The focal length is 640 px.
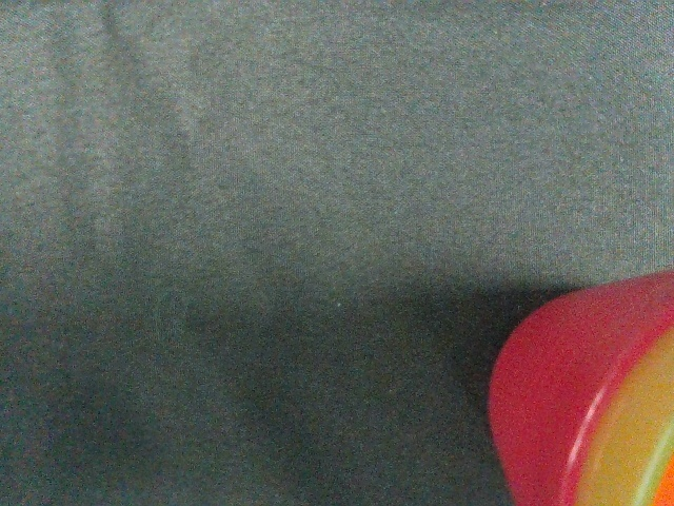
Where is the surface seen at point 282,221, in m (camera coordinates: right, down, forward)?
(-0.014, -0.008, 0.165)

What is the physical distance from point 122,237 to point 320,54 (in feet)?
0.227

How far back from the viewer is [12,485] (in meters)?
0.166

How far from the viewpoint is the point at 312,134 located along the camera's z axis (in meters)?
0.165

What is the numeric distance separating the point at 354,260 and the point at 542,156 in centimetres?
5.5

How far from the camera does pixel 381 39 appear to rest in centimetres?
16.4

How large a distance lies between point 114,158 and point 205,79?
0.031m

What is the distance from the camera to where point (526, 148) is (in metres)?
0.164

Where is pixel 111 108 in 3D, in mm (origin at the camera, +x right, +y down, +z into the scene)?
(-58, -37, 166)

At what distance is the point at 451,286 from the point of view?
16.4 centimetres

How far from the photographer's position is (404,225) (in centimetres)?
16.4

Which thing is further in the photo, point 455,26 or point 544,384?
point 455,26

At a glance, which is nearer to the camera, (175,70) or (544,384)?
(544,384)

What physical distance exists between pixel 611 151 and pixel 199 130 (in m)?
0.105

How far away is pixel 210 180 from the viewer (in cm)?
16.5

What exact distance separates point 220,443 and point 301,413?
22mm

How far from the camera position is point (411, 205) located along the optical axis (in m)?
0.164

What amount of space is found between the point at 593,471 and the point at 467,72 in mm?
110

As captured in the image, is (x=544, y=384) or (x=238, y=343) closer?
(x=544, y=384)

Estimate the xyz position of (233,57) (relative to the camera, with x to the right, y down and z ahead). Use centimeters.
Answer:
(-2.7, -5.0, 16.5)

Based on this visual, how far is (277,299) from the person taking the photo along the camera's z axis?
165mm
